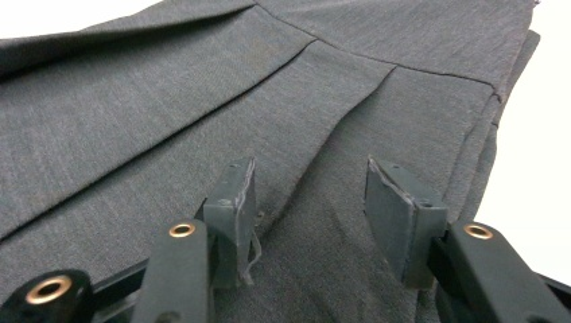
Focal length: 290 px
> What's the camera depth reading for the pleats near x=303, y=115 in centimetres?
16.5
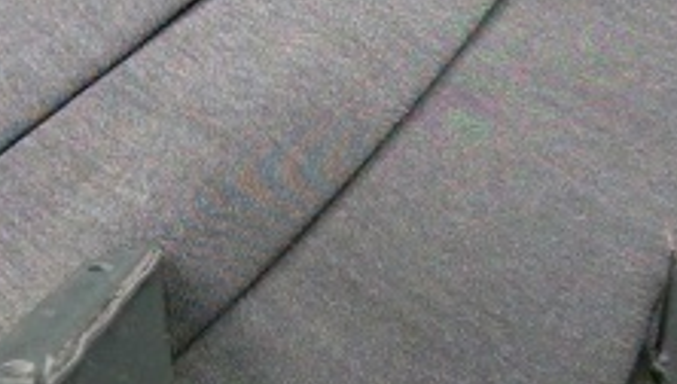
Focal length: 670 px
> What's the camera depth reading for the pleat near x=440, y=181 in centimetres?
11.4
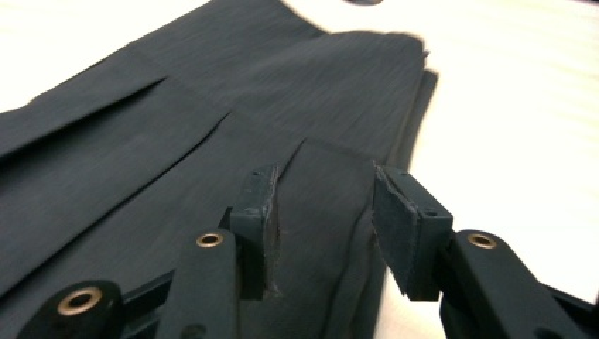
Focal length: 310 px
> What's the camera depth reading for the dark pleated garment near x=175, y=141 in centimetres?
19.4
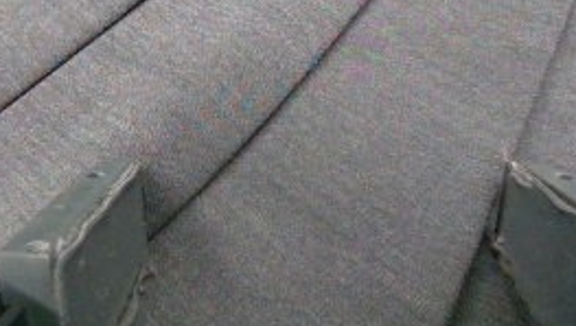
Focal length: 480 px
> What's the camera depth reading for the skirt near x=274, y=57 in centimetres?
12.2
